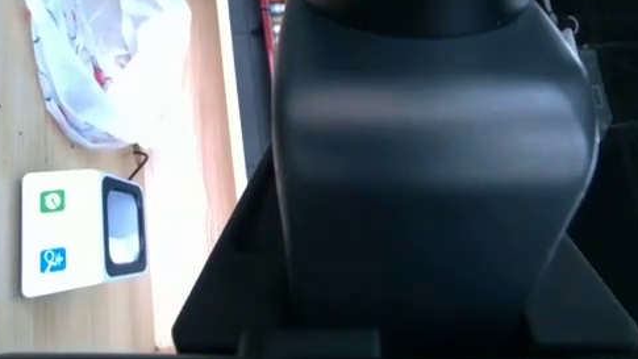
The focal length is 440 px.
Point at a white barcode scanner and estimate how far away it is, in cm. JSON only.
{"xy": [82, 228], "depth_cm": 34.5}
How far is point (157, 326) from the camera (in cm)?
70.9
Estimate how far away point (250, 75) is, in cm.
75.6
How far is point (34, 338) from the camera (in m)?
0.345
